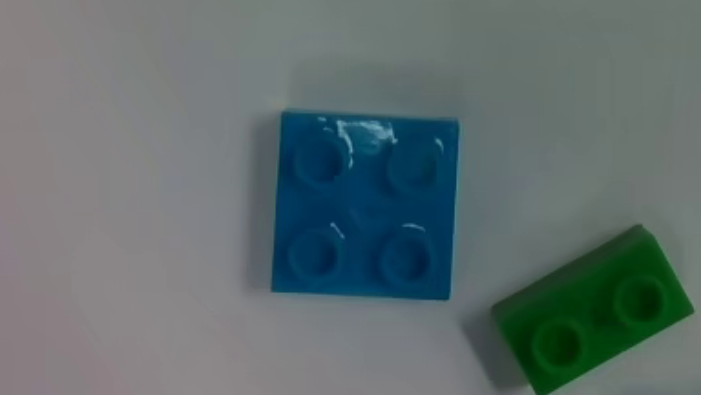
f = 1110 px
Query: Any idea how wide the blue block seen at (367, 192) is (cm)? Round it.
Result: 3 cm
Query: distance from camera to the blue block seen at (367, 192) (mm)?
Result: 193 mm
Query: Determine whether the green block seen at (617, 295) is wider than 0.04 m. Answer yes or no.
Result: no
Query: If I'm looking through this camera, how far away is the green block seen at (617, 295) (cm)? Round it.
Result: 19 cm
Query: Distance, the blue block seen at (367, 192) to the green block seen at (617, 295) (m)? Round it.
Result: 0.05 m
